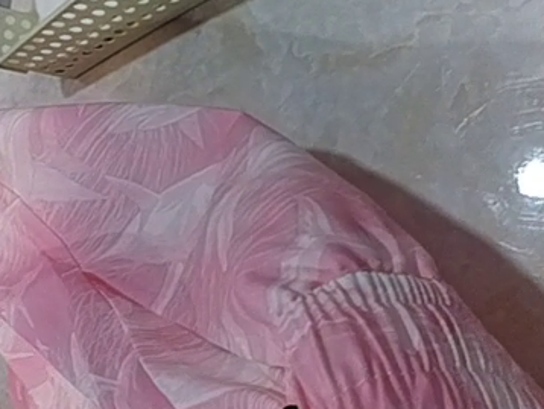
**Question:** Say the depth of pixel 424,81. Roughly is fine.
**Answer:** Around 10 in.

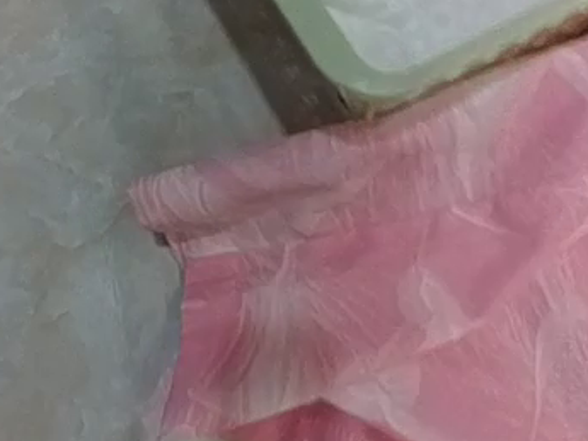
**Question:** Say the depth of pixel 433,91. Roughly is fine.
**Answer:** Around 6 in.

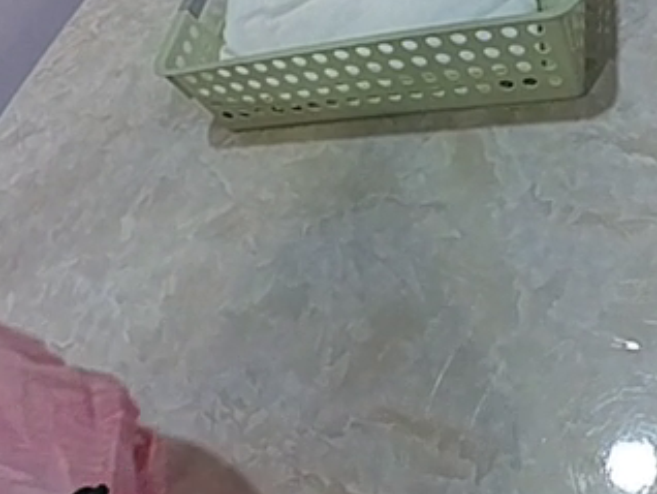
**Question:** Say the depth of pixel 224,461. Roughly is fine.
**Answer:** Around 16 in.

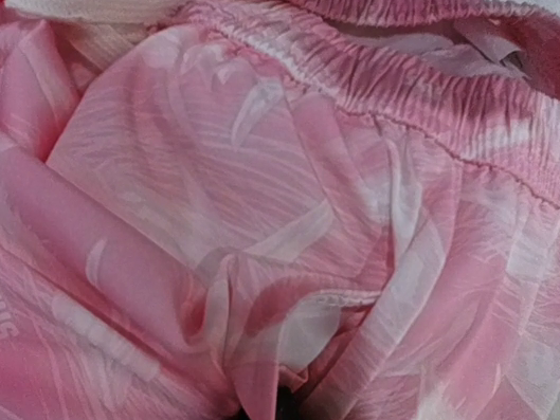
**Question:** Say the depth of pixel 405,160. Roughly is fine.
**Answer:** Around 4 in.

